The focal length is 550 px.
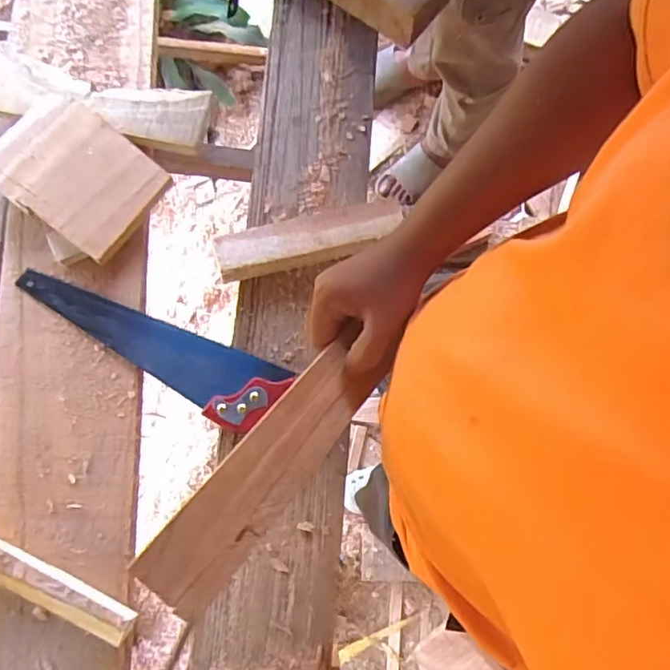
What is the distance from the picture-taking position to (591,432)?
205 millimetres

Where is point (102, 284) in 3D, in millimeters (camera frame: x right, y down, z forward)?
(-294, -61, 708)

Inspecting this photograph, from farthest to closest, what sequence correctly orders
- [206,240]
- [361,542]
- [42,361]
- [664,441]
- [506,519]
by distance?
[206,240] → [361,542] → [42,361] → [506,519] → [664,441]

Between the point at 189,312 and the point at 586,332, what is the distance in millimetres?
1492

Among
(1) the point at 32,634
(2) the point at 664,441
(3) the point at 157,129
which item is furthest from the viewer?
(3) the point at 157,129

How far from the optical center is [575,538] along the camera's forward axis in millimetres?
208

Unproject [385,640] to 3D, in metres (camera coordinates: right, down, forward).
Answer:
(0.116, 0.701, 1.207)

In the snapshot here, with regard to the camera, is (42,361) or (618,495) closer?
(618,495)

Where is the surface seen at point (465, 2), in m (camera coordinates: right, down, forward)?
(0.203, -0.511, 0.890)

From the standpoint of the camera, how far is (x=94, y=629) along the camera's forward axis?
567 millimetres

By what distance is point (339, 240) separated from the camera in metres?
0.694

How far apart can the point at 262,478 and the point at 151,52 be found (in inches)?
27.03

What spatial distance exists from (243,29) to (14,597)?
1.656 meters

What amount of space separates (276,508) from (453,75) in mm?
988

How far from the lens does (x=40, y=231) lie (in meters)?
0.709

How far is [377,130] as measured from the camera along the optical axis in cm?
159.7

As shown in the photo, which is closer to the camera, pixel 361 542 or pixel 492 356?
pixel 492 356

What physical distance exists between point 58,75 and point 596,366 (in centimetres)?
84.1

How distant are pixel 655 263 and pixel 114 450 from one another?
606mm

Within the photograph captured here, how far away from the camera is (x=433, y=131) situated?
1.462 metres

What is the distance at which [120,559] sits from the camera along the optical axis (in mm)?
604

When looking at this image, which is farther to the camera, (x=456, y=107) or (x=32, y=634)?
(x=456, y=107)

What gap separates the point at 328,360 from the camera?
0.450 metres
